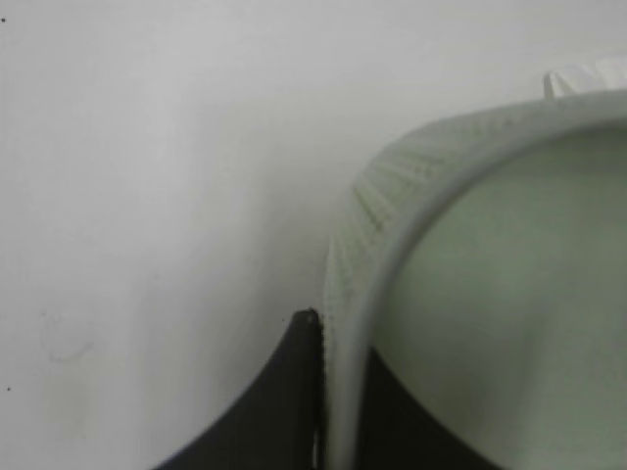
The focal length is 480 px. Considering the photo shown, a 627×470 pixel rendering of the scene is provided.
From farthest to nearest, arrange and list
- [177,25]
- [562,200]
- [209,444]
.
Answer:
[177,25], [562,200], [209,444]

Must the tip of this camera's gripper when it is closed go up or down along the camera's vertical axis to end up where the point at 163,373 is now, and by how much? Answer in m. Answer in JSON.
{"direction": "down", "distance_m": 0.032}

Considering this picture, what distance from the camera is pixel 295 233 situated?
0.669 feet

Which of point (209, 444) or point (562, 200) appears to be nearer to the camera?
point (209, 444)

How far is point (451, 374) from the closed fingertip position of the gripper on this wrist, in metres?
0.067

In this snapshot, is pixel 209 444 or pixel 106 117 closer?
pixel 209 444

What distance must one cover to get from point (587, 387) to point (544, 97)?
0.117 meters

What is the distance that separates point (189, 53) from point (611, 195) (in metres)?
0.161

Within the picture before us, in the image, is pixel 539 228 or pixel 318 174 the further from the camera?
pixel 318 174

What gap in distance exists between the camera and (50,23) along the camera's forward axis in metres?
0.183

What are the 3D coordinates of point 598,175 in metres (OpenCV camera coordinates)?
(0.093, -0.015, 0.160)

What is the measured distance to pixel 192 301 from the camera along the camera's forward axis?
0.666ft

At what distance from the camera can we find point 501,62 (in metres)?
0.203

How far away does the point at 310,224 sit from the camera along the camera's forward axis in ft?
0.669

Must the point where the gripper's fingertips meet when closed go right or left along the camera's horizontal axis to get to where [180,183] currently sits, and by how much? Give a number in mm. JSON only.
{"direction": "left", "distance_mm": 57}

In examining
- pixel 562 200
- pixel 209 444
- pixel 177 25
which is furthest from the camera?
pixel 177 25

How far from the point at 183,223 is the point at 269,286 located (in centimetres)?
4.5

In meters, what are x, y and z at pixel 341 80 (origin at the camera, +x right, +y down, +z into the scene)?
(0.010, -0.058, 0.197)

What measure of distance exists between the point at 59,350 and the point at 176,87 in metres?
0.118

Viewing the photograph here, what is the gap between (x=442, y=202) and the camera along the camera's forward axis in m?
0.159

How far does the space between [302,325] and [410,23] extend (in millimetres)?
144

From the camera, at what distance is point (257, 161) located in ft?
0.650

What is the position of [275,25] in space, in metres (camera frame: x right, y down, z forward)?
(-0.016, -0.078, 0.192)

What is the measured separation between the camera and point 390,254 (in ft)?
0.520

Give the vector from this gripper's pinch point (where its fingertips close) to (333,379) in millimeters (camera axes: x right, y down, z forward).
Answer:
(1, 0, -21)

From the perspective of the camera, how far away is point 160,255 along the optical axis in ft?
0.653
